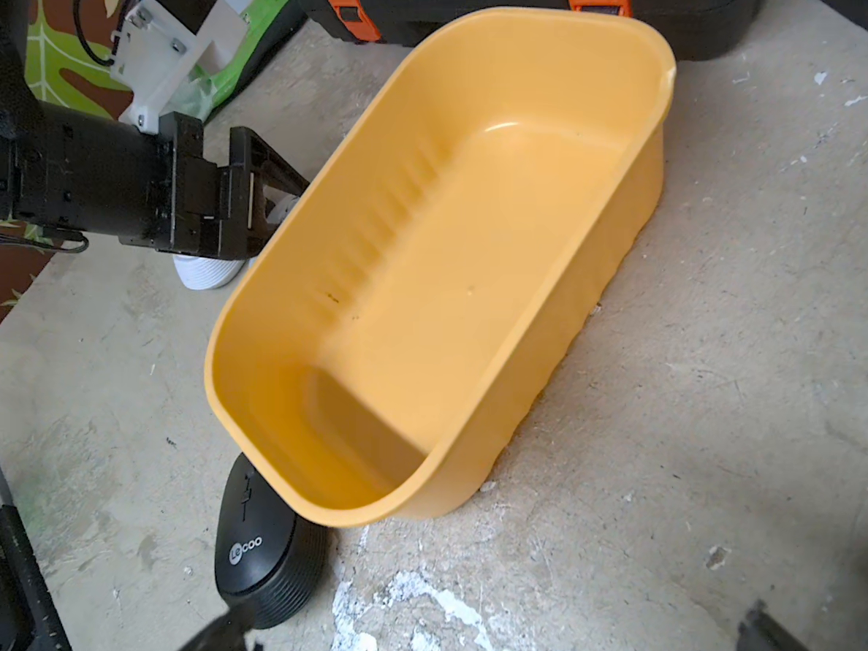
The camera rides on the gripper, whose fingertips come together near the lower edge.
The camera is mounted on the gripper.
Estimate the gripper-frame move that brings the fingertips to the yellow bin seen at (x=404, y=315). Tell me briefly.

It's 5.1 centimeters left, 2.1 centimeters down and 21.4 centimeters forward.

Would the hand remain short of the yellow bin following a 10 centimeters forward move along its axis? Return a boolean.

True

